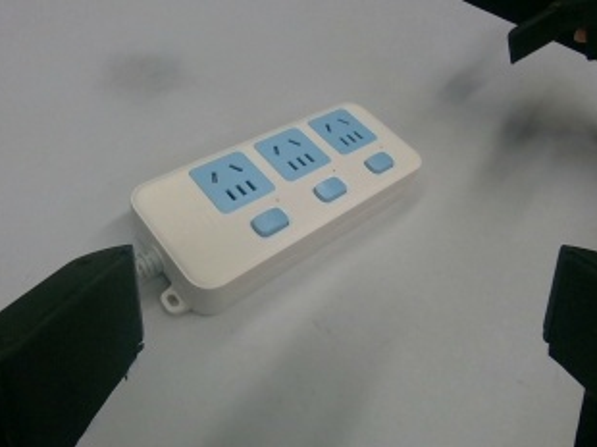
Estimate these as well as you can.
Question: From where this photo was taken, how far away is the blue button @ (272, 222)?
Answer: 0.208 meters

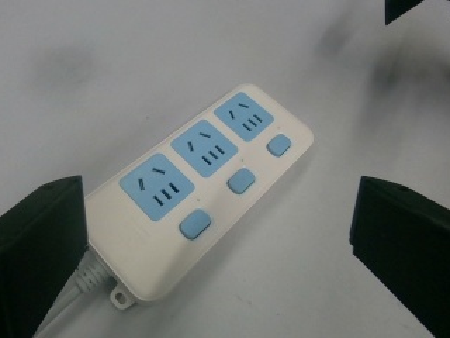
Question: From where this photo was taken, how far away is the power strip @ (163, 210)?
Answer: 0.179 meters

